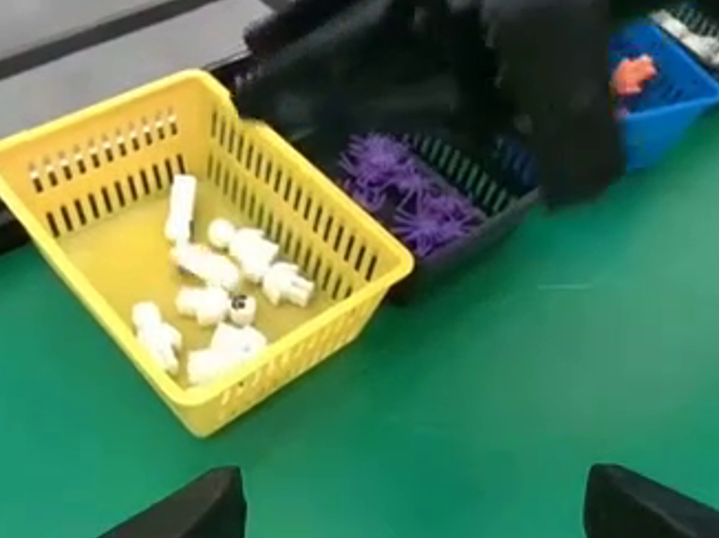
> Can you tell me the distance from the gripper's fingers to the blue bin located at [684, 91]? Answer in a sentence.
The straight-line distance between the gripper tips and the blue bin located at [684, 91] is 15.1 in.
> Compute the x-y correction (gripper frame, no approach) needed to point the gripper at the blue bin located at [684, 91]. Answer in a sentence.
In the tool frame, pointing the fingers straight at the blue bin located at [684, 91] calls for a shift of 7.0 in right and 2.8 in up.
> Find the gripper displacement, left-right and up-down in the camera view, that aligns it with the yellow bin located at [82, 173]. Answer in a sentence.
To center the yellow bin located at [82, 173] on the tool axis, the gripper moves 5.1 in left and 1.3 in up.
